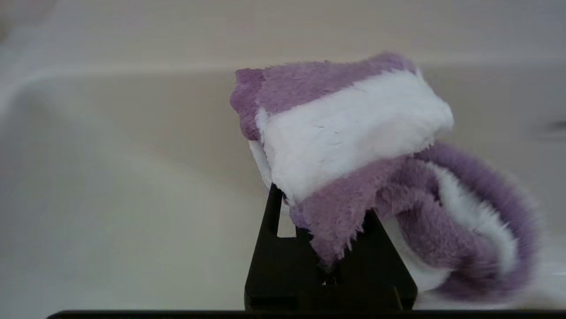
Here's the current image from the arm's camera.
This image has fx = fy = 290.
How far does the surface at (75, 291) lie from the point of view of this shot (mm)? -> Its depth is about 165 mm.
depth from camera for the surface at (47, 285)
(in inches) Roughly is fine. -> 6 in from the camera.
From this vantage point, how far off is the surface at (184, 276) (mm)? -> It's roughly 194 mm from the lens.
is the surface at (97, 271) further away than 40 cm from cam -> Nope
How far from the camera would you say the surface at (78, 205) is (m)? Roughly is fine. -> Around 0.18 m.
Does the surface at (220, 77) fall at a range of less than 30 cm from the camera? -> Yep
